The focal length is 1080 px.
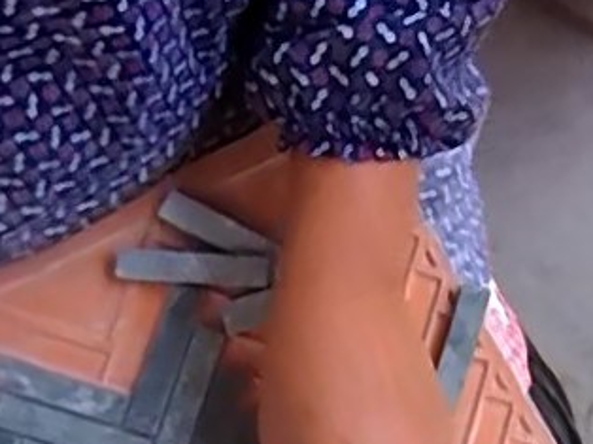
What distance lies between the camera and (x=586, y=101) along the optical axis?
3.284 ft

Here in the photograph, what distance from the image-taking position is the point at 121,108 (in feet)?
1.275

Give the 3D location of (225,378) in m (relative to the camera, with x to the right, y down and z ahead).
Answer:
(-0.030, 0.067, 0.460)

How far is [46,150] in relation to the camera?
0.384 meters

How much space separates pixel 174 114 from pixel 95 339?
0.109 metres

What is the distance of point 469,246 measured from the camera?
545 millimetres

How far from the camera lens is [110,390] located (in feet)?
1.500

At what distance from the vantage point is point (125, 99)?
0.385m

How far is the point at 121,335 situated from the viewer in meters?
0.467

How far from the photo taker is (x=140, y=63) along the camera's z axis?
36.8 cm

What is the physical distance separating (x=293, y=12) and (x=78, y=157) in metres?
0.094

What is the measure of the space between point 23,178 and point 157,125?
0.055 metres

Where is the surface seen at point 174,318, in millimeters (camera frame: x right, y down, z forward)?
(-52, 41, 467)

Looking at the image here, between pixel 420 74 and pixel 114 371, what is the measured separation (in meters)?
0.184

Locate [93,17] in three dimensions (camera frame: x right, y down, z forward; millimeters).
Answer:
(-61, -61, 338)

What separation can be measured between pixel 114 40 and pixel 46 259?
0.153m

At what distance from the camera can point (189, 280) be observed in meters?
0.466

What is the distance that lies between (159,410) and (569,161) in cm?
65.1
